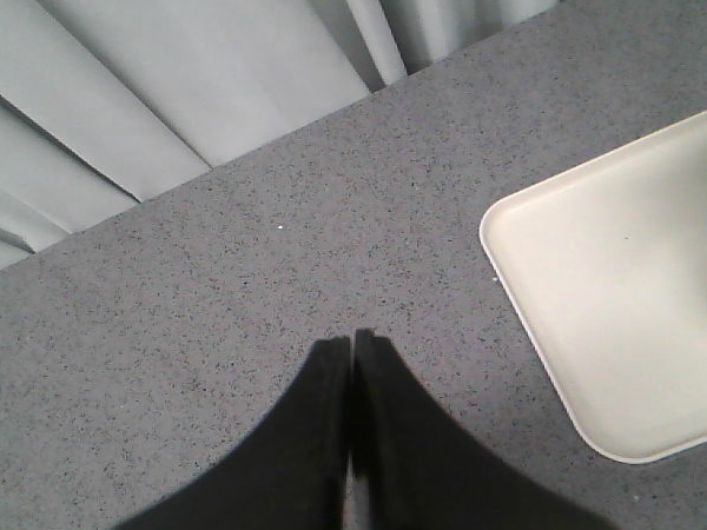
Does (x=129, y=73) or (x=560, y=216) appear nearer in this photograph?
(x=560, y=216)

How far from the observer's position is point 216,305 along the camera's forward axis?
538mm

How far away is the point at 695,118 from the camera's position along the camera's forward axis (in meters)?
0.46

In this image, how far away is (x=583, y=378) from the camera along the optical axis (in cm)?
40.6

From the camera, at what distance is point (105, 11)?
47.3cm

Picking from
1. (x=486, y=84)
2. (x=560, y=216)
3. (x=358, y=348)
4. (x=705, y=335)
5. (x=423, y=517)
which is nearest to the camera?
(x=423, y=517)

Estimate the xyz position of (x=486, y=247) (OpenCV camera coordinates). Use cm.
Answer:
(10.5, -1.4, 46.2)

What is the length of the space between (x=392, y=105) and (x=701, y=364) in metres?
0.35

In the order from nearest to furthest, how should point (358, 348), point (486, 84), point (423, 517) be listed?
1. point (423, 517)
2. point (358, 348)
3. point (486, 84)

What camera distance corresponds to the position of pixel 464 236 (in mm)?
488

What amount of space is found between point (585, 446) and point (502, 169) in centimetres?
23.6

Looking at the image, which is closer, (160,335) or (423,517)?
(423,517)

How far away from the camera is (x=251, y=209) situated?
579 mm

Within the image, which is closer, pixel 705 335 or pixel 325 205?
pixel 705 335

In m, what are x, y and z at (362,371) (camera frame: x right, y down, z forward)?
(0.001, 0.018, 0.099)

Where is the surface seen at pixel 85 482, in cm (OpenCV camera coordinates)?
(-22.4, 18.1, 49.6)

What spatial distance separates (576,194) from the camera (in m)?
0.47

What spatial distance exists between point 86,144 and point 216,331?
213 millimetres

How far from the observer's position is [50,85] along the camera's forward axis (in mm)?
480

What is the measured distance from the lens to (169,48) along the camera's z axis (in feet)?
1.67

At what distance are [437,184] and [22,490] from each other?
45.0cm

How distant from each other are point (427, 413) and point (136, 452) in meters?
0.47

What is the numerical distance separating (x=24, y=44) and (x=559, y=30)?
1.542 ft
